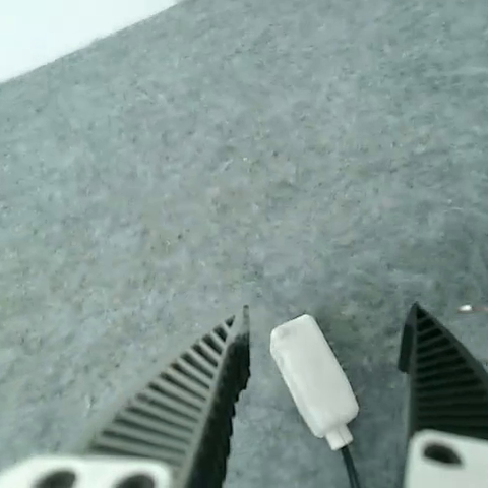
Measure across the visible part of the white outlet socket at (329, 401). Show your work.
Real span: about 2.5 cm
Edge pixels: (301, 415), (352, 390)
Span in the image = sqrt((352 - 301)^2 + (415 - 390)^2) = 57 px
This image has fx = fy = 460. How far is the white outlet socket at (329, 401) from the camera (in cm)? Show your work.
Distance = focal length * real span / span in the image = 460 * 2.5 / 57 = 20.2 cm
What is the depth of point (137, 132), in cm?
32.8
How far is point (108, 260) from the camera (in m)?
0.28
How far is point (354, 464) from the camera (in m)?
0.20
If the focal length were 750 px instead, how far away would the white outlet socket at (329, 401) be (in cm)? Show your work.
Distance = focal length * real span / span in the image = 750 * 2.5 / 57 = 32.9 cm
